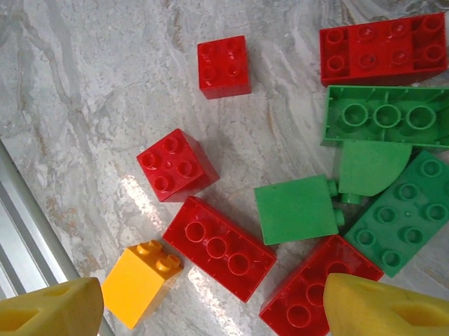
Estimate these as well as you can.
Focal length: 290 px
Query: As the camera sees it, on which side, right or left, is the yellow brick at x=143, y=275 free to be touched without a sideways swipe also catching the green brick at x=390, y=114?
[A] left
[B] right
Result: [A] left
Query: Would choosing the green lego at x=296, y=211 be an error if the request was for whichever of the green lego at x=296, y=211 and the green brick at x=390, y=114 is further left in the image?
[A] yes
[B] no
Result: [B] no
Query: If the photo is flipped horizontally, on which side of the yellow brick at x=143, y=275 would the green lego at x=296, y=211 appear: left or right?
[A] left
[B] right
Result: [A] left
